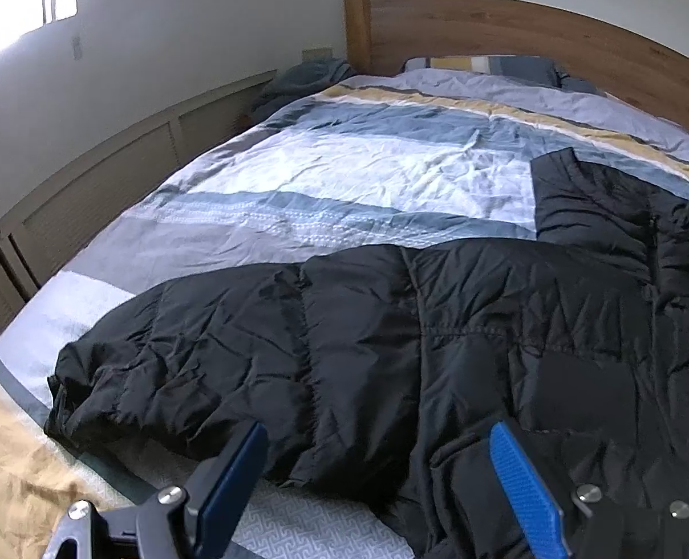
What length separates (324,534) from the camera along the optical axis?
6.72 inches

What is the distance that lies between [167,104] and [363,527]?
1.435m

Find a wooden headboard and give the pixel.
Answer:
(527, 31)

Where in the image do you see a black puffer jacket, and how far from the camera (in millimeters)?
[470,344], 228 millimeters

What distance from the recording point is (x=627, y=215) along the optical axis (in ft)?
0.986

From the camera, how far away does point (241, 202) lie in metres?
0.520

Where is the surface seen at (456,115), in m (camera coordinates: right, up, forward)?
(0.294, 0.464, 0.872)

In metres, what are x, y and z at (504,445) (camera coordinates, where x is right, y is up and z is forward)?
(0.050, -0.052, 0.094)

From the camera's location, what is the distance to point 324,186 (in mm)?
535

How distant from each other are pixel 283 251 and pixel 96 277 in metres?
0.281

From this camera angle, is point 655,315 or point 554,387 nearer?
point 554,387

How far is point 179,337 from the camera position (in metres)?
0.241

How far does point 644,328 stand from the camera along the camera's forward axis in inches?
8.81

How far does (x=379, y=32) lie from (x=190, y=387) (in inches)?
66.09

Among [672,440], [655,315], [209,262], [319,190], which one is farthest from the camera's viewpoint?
[319,190]

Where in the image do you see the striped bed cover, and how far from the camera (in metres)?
(327,173), 0.573 metres

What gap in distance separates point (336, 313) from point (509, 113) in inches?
41.16

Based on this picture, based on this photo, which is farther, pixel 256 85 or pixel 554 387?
pixel 256 85

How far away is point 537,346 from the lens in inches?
9.02

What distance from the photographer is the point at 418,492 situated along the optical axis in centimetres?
16.3
